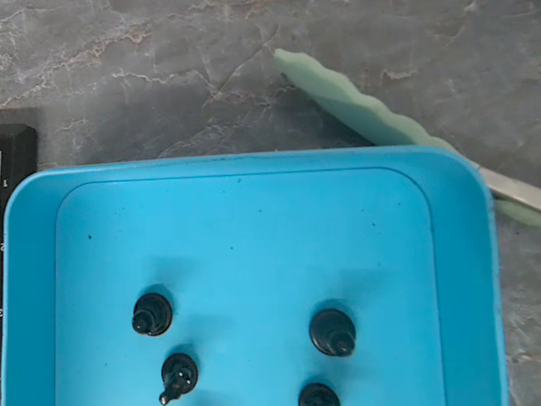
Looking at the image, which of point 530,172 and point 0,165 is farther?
point 530,172

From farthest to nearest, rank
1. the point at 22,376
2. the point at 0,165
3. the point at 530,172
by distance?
the point at 530,172 > the point at 0,165 > the point at 22,376

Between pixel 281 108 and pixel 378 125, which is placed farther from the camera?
pixel 281 108

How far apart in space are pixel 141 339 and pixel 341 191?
0.118 m

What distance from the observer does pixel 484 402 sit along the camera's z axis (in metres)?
0.184

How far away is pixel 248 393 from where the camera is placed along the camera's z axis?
221mm

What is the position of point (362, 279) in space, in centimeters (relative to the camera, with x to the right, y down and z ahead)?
(3.8, 3.3, 22.8)

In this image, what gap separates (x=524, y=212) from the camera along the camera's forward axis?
0.220 meters

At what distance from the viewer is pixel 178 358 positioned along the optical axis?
0.704 feet

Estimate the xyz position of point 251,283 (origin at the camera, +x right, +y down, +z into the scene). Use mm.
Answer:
(-11, 36, 224)

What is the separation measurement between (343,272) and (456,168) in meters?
0.069

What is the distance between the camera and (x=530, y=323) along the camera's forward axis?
0.230 m

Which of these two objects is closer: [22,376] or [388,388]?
[22,376]

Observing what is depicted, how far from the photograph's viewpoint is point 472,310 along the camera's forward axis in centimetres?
19.0

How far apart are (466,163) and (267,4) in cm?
12.3

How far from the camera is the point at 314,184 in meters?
0.229

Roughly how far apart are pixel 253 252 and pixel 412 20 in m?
0.129

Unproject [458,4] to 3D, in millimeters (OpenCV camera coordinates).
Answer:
(83, -87, 242)

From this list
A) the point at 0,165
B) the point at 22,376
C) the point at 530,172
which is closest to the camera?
the point at 22,376

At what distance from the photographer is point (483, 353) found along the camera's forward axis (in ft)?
0.594

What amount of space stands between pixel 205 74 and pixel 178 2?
0.041 metres

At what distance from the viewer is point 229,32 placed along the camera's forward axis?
0.772ft

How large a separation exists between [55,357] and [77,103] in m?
0.128
